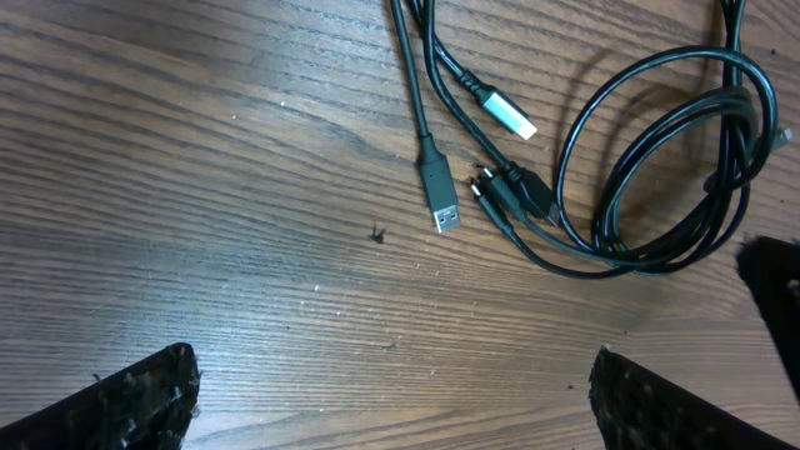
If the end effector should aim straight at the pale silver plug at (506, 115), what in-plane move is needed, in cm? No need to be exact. The move is 5 cm right and 3 cm up.
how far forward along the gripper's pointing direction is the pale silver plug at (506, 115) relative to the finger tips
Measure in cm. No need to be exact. About 13 cm, forward only.
